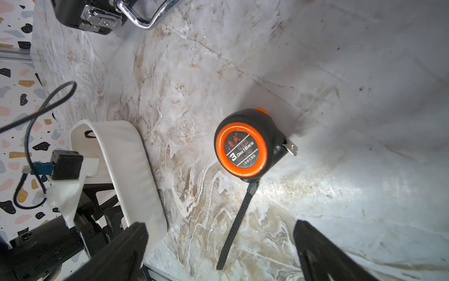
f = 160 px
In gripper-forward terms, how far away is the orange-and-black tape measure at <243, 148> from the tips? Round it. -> 5 cm more.
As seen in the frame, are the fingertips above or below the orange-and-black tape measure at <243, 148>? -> In the frame, the fingertips are below the orange-and-black tape measure at <243, 148>.
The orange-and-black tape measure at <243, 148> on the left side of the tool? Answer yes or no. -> No.
